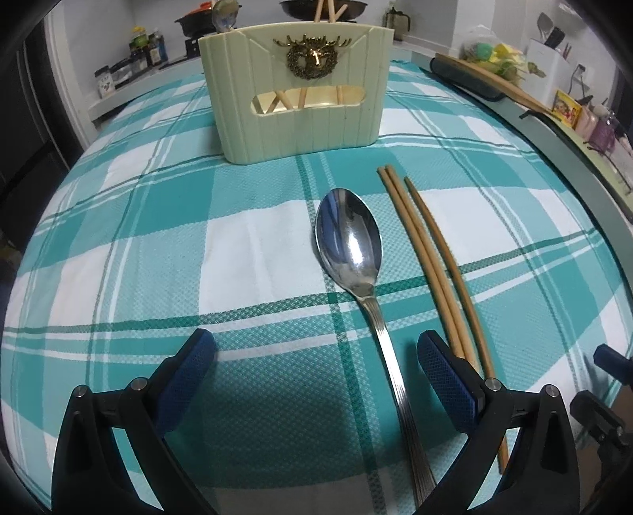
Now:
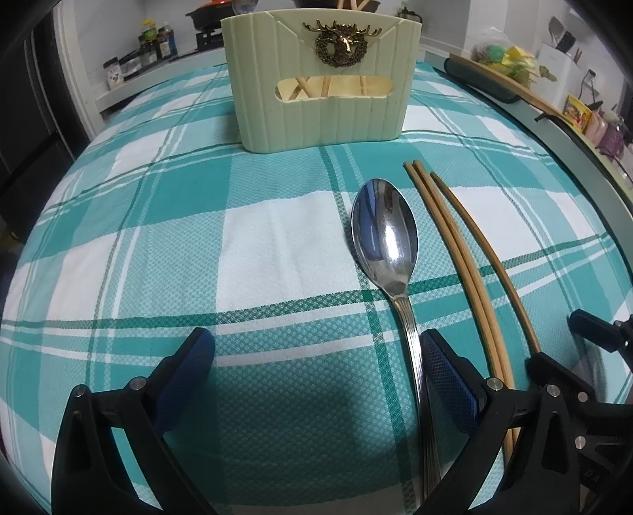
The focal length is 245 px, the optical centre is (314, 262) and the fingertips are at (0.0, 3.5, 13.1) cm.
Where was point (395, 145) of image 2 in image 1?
[371, 150]
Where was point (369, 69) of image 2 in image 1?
[341, 78]
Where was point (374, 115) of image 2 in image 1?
[348, 123]
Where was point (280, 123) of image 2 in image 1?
[257, 136]
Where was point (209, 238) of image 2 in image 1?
[193, 247]
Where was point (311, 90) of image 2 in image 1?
[288, 101]
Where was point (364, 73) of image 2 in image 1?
[337, 82]
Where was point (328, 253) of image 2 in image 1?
[297, 259]
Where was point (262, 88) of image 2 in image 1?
[238, 103]
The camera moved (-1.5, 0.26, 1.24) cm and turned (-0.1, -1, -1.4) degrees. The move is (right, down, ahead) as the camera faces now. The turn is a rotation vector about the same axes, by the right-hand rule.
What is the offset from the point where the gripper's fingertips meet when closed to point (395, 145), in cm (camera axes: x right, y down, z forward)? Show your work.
In image 1: (371, 150)
Lens distortion: too large to triangulate
Depth by eye ≈ 20.5 cm
Right of the camera ≈ 7.7 cm
Down from the camera ≈ -11.2 cm
Offset = (right, down, depth) - fingertips = (7.7, -11.2, 20.5) - (0.0, 3.5, 13.1) = (7.7, -14.7, 7.4) cm
If I closed now, would that point be between the fingertips? no
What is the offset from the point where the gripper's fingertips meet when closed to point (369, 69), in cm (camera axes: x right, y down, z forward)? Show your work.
In image 1: (341, 78)
Lens distortion: too large to triangulate
Depth by eye ≈ 14.3 cm
Right of the camera ≈ 4.3 cm
Down from the camera ≈ -15.1 cm
Offset = (right, down, depth) - fingertips = (4.3, -15.1, 14.3) - (0.0, 3.5, 13.1) = (4.3, -18.6, 1.2) cm
If I closed now, would that point be between the fingertips? no
